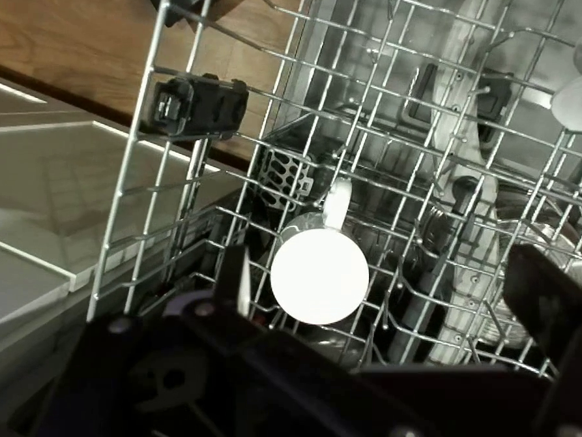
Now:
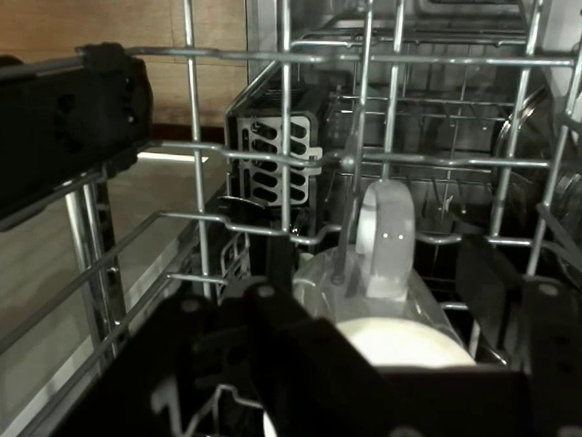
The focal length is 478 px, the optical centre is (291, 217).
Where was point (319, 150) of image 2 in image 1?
[311, 180]
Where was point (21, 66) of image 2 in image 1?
[218, 81]
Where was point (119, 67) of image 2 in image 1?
[241, 92]
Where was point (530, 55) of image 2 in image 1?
[424, 146]
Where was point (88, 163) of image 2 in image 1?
[217, 129]
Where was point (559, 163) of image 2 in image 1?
[427, 200]
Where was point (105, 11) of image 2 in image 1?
[180, 47]
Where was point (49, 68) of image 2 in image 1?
[223, 84]
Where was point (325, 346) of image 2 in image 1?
on the gripper
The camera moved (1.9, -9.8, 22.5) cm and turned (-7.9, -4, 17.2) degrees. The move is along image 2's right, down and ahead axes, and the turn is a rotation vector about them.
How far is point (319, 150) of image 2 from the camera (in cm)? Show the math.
Match in image 1: (311, 180)
Lens distortion: small
Without the rotation = (311, 180) rotated by (7.9, 4, -17.2) degrees = (323, 104)
Parallax in y = 104 − 150 = -46 px
Pixels from centre = 104 − 217 = -113 px
Depth = (focal length × move down − pixels from centre × move ahead) / parallax = (478 × (-9.8) − (-113) × 22.5) / (-46) = (-4684.4 − (-2542.5)) / (-46) = -2141.9 / (-46) = 46.6 cm
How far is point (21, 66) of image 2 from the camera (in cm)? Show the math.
Match in image 1: (218, 81)
Lens distortion: small
Without the rotation = (218, 81) rotated by (7.9, 4, -17.2) degrees = (201, 34)
Parallax in x = 201 − 21 = 180 px
Pixels from centre = 201 − 291 = -90 px
Depth = (focal length × move right − pixels from centre × move ahead) / parallax = (478 × 1.9 − (-90) × 22.5) / 180 = (908.2 − (-2025)) / 180 = 2933.2 / 180 = 16.3 cm
